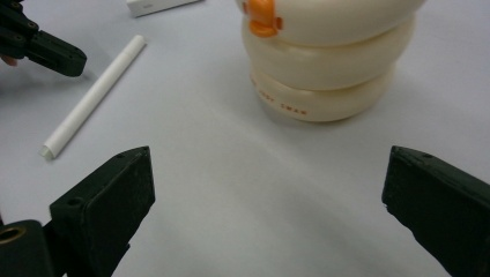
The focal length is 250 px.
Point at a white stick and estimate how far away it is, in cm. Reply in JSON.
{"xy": [64, 133], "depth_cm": 21.0}
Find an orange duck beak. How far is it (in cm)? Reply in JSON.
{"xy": [264, 25], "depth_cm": 11.9}
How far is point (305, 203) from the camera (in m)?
0.15
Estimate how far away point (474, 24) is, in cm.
20.4
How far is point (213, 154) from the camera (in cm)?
18.1
